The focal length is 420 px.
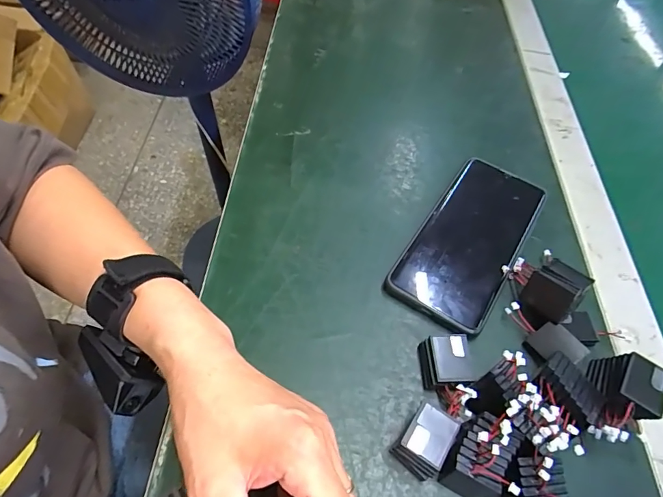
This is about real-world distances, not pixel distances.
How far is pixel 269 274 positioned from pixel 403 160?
6.62 inches

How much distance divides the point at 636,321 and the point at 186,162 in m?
1.225

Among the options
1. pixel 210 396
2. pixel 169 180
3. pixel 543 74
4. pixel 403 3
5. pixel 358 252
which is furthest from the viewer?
pixel 169 180

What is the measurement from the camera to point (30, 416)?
10.03 inches

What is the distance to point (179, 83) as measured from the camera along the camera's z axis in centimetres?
61.8

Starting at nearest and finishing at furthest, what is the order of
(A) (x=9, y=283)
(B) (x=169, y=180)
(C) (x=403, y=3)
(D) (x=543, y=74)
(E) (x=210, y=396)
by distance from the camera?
(E) (x=210, y=396) → (A) (x=9, y=283) → (D) (x=543, y=74) → (C) (x=403, y=3) → (B) (x=169, y=180)

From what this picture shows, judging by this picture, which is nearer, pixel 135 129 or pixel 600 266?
pixel 600 266

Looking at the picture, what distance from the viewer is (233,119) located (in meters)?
1.372

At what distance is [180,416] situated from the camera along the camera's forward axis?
0.211m

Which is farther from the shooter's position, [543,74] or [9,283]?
[543,74]

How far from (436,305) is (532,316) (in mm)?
68

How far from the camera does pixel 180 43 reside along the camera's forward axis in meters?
0.542

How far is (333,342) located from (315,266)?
61 millimetres

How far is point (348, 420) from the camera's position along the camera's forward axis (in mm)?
265

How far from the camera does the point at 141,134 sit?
4.378ft

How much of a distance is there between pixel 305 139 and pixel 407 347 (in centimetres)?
22.0

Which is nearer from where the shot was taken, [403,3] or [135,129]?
[403,3]

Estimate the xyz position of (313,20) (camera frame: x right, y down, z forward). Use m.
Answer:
(-0.022, -0.279, 0.515)

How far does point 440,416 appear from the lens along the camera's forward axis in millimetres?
249

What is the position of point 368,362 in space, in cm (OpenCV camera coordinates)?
(2.5, 7.8, 28.8)

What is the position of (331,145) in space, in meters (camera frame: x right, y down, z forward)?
(0.000, -0.099, 0.403)

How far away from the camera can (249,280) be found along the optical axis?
0.315 meters

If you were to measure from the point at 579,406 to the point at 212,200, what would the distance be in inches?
44.59
